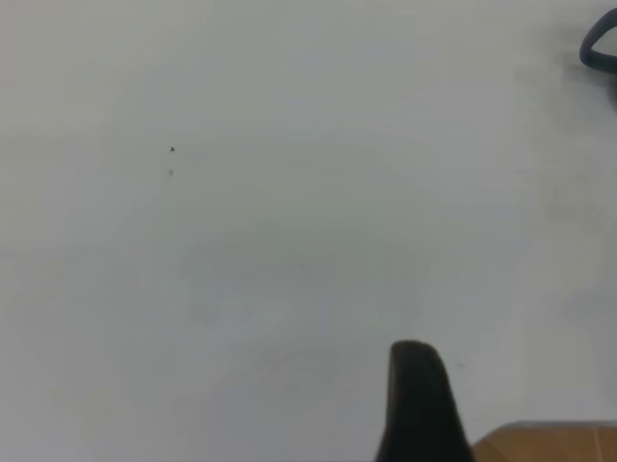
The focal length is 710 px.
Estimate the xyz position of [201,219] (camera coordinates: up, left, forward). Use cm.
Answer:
(0.8, 7.9, 52.4)

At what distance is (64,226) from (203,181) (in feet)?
0.348

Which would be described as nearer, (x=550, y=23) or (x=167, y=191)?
(x=167, y=191)

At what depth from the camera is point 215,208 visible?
20.80 inches

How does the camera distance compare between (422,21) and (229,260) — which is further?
(422,21)

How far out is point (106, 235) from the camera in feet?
1.705

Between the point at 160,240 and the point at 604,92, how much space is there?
36.2 centimetres

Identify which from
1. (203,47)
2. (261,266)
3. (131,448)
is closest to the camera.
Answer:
(131,448)

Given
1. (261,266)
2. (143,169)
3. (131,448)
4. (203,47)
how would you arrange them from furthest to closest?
1. (203,47)
2. (143,169)
3. (261,266)
4. (131,448)

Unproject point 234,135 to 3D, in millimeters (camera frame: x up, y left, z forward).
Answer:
(74, 58, 555)

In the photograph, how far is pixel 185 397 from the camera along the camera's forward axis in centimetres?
46.9

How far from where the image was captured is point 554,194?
1.742 ft

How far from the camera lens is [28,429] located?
18.20 inches

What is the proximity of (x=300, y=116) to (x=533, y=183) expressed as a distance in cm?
18.3

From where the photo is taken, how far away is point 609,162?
0.542 m

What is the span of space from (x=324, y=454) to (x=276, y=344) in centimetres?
7.8

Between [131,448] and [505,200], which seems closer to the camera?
[131,448]

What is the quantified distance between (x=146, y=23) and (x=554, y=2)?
342mm

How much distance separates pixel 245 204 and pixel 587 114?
0.894ft

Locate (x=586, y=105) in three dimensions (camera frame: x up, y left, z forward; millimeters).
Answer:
(98, -215, 564)

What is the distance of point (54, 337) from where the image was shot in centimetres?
48.7

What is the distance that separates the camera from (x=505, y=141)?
1.807 feet

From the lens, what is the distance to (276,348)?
0.483 meters
